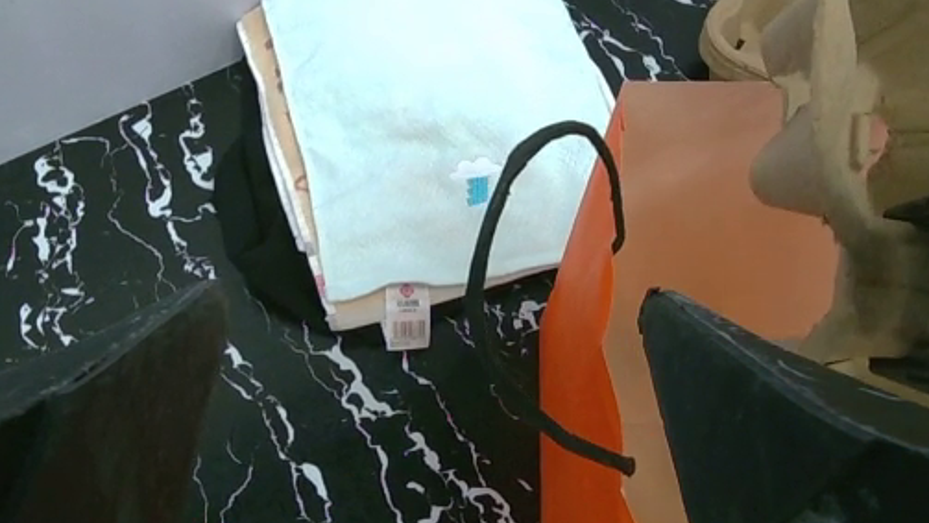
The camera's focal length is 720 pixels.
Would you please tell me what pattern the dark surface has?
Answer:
It has a marble-like pattern of irregular white veins.
How far does the arm still need to advance before the fingertips are even with the folded white towel at (407, 115)? [m]
Answer:
~0.321 m.
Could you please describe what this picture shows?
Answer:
A gripper's dark fingers are over a black surface with white veins, where folded cloths lie beside an orange paper bag with a black cord handle and a beige molded object.
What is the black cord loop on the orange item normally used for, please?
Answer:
Carrying the bag
